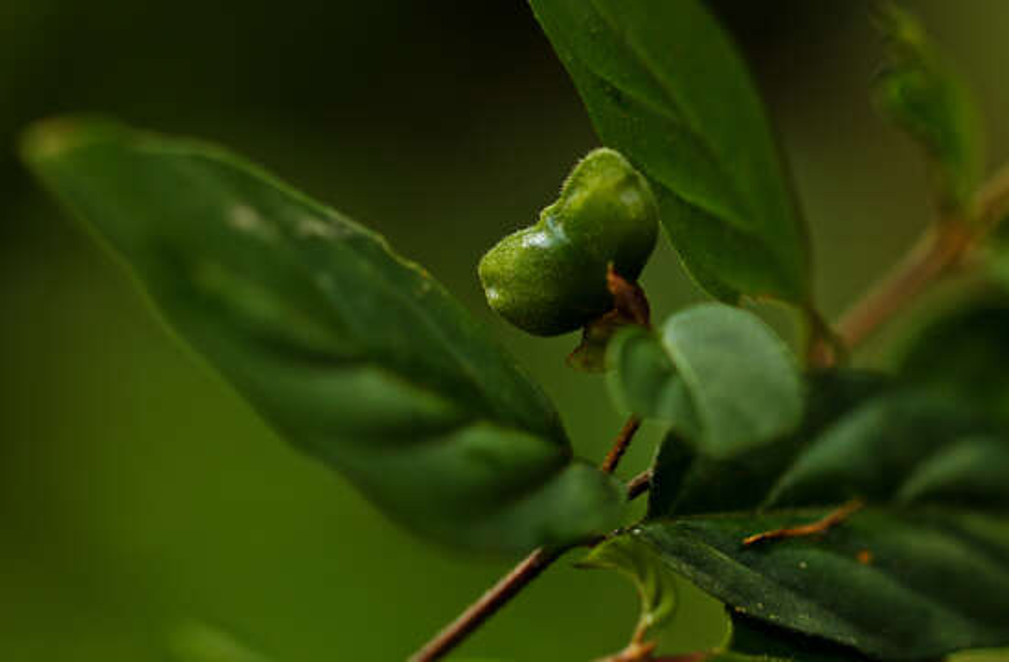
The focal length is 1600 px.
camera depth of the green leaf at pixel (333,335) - 7.7 cm.
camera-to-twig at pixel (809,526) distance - 9.0 cm.
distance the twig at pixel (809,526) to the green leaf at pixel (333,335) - 3.1 cm.
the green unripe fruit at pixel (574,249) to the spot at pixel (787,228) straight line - 2.5 cm.
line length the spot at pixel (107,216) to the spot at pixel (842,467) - 4.1 cm.
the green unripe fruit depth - 9.0 cm.
